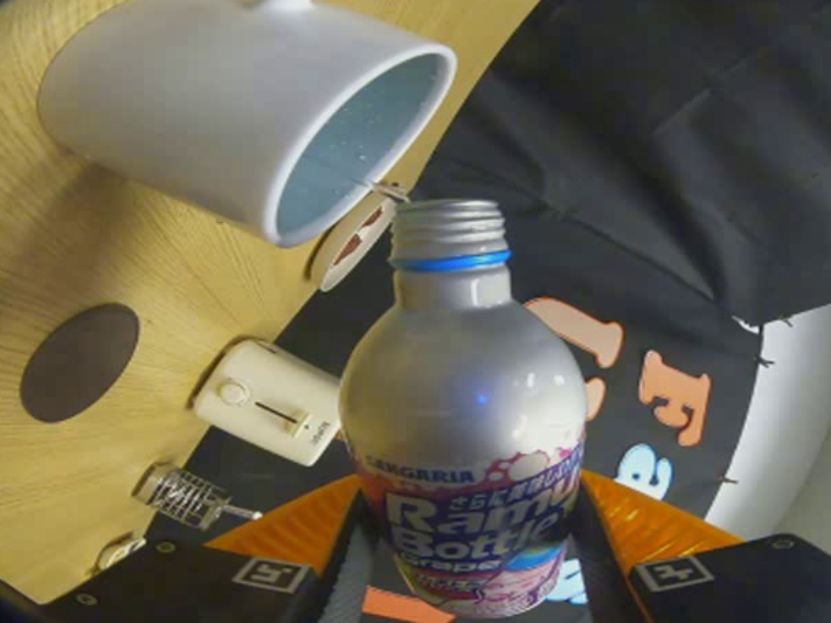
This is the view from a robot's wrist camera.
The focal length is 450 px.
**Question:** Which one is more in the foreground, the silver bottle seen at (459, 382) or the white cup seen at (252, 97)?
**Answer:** the white cup

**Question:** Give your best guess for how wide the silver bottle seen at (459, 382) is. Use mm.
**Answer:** 59 millimeters

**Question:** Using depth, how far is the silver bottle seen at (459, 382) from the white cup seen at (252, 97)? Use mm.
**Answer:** 78 millimeters

